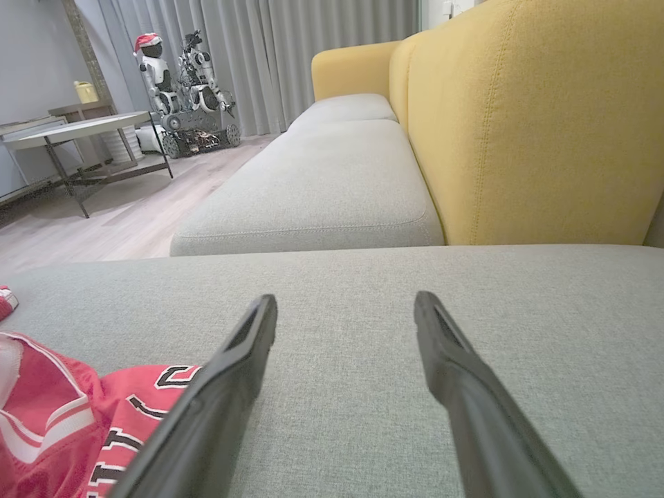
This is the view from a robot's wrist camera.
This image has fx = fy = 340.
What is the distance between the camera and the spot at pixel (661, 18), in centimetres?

approximately 41.1cm

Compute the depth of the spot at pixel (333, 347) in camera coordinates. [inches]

approximately 11.6in

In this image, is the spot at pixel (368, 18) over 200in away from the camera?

no

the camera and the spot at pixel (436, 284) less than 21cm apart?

no

